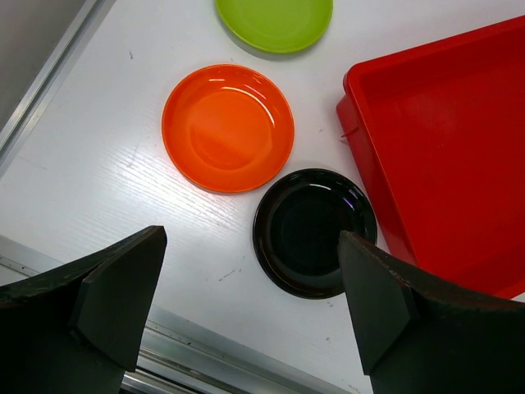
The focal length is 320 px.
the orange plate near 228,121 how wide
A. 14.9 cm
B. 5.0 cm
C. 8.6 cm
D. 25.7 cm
A
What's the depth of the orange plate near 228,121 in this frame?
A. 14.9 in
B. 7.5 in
A
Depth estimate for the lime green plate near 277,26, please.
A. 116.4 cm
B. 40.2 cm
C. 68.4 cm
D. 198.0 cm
B
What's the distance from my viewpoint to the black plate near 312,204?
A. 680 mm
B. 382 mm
B
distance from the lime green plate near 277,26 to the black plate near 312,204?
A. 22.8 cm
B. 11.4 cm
A
